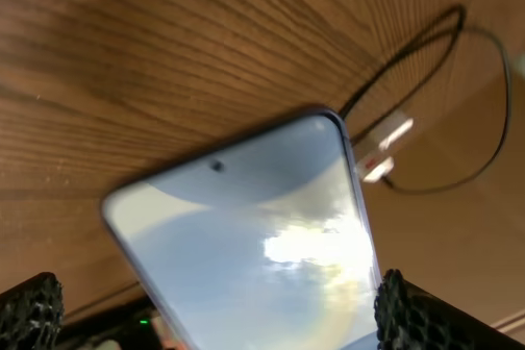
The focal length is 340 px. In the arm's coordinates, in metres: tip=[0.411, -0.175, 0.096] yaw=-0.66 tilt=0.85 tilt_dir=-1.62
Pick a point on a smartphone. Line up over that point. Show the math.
Smartphone: pixel (254, 243)
Going straight down, the gripper lands at: (181, 225)
Gap right in the picture ≈ 0.018 m
Gap up in the picture ≈ -0.008 m
Picture right, in the arm's axes = (cos(yaw), sin(yaw)) = (cos(-0.66), sin(-0.66)) = (0.790, -0.613)
Picture up, in the arm's axes = (-sin(yaw), cos(yaw)) = (0.613, 0.790)
Move = gap right * picture right + gap up * picture up = 0.018 * (0.790, -0.613) + (-0.008) * (0.613, 0.790) = (0.009, -0.017) m
Target = tip + move = (0.411, -0.175) + (0.009, -0.017) = (0.420, -0.192) m
Length of the move = sqrt(0.009^2 + (-0.017)^2) = 0.019 m
Lined up before the move (within 0.02 m)? 0.019 < 0.02, so yes
